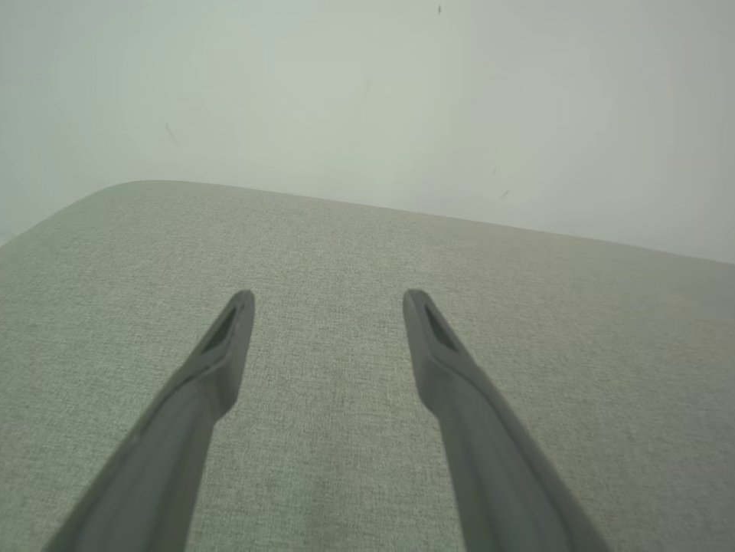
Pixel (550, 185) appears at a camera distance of 67 centimeters.
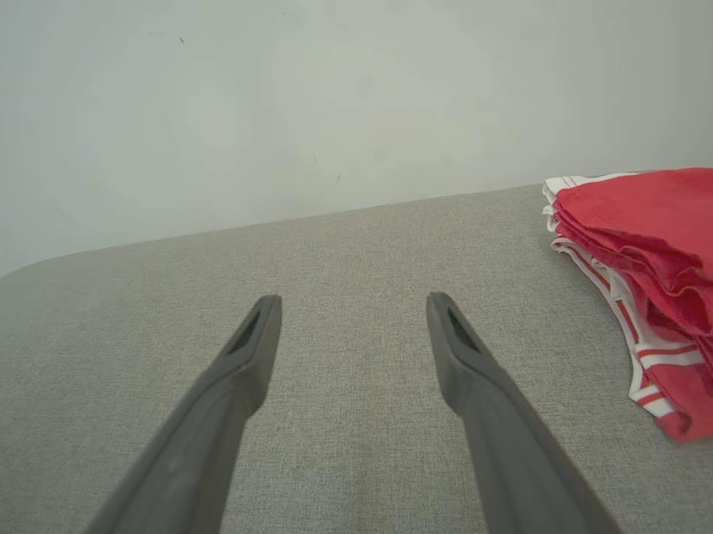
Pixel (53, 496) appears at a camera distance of 21 centimeters.
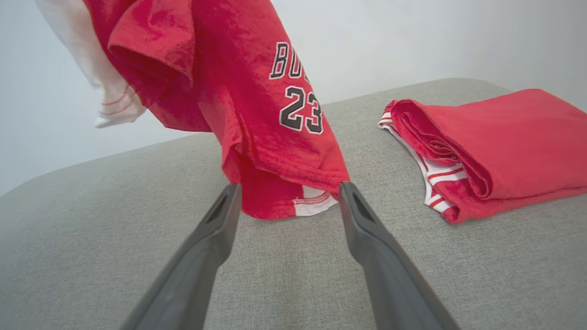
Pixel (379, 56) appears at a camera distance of 58 centimeters.
